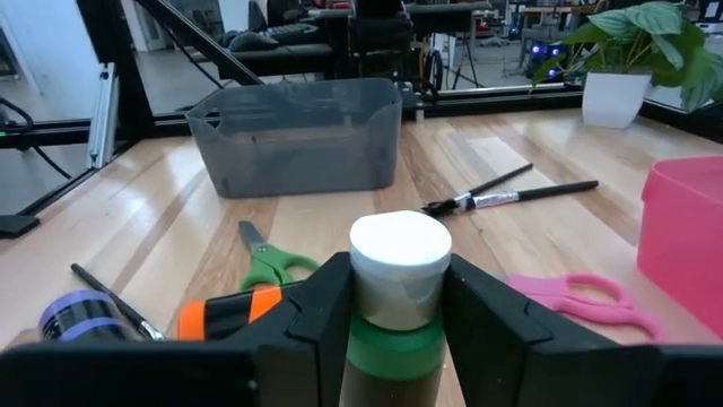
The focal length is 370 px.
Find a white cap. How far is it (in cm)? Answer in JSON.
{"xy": [400, 239], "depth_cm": 9.3}
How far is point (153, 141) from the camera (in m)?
0.541
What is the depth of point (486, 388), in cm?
7.4
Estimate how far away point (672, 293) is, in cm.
21.0
